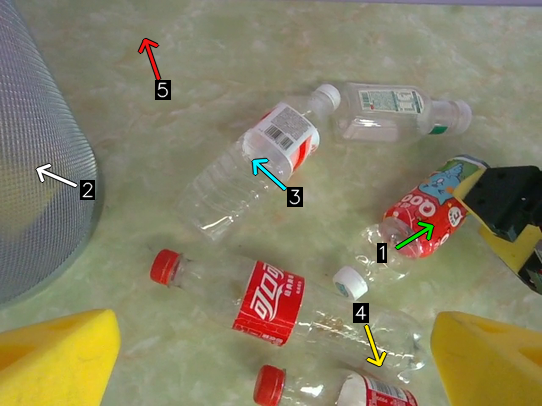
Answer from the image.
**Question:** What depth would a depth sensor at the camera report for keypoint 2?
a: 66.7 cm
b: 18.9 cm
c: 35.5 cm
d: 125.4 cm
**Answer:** b: 18.9 cm

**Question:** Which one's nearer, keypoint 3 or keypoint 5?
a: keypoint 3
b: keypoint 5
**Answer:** a: keypoint 3

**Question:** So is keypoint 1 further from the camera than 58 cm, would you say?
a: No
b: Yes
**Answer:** a: No

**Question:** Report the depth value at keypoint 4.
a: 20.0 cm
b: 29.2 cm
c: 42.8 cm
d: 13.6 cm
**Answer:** b: 29.2 cm

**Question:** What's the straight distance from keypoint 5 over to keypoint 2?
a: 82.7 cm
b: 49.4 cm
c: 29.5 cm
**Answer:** c: 29.5 cm

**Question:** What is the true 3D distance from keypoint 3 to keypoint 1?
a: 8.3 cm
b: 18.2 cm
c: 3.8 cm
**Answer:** b: 18.2 cm

